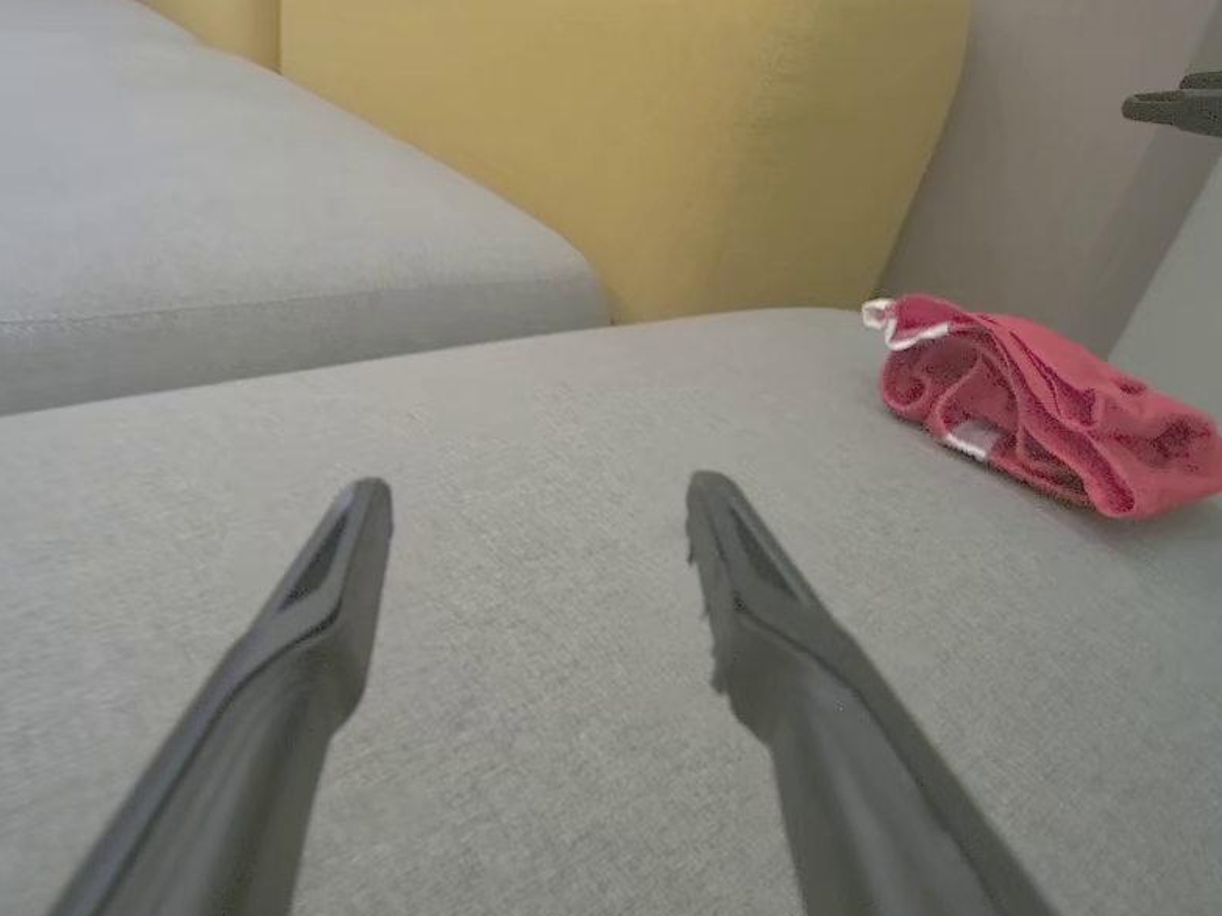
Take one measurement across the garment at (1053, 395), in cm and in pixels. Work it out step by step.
Physical size ≈ 7.3 cm
Opposite edges: (1015, 476), (1077, 345)
Size in the image = √((1077 - 1015)² + (476 - 345)²) = 145 px
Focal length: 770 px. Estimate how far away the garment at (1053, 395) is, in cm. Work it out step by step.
Depth = focal length · physical size / size in the image = 770 · 7.3 / 145 = 38.8 cm
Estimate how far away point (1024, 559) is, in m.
0.312
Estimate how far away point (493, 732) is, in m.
0.194
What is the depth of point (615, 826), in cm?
17.8
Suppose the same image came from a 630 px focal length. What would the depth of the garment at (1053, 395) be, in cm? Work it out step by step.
Depth = focal length · physical size / size in the image = 630 · 7.3 / 145 = 31.7 cm
